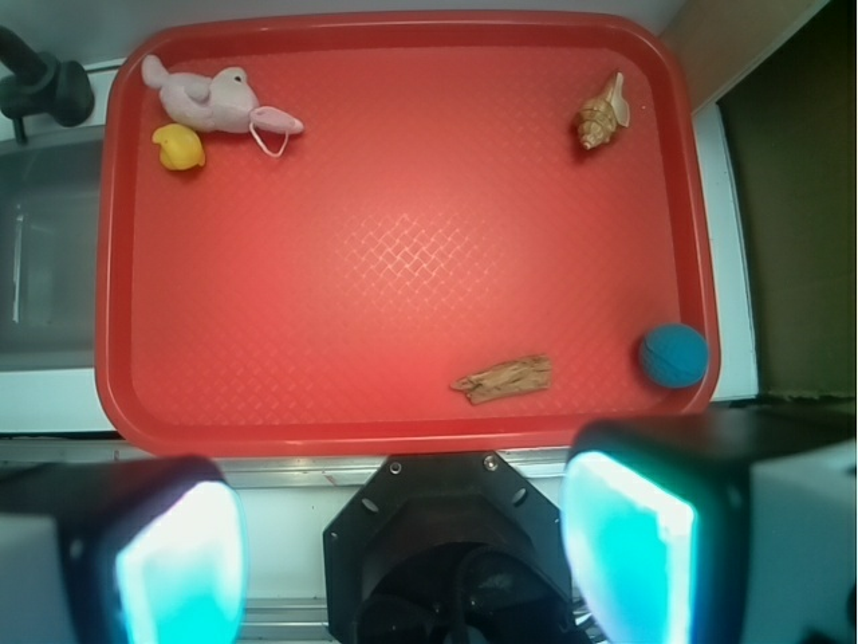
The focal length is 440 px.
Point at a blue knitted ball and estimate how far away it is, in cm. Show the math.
Location: (673, 353)
Edge pixels: (640, 356), (708, 356)
Apparent size = 708 - 640 = 68 px
True size ≈ 4.9 cm
Distance = focal length · true size / apparent size = 440 · 4.9 / 68 = 31.7 cm
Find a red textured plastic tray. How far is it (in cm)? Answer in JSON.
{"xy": [404, 267], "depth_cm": 34.0}
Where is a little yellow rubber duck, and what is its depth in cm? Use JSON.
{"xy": [178, 145], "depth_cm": 32.8}
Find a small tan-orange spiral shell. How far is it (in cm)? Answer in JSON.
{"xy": [603, 112], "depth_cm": 33.0}
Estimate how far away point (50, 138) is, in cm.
36.0
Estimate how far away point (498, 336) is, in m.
0.335
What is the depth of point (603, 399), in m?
0.331
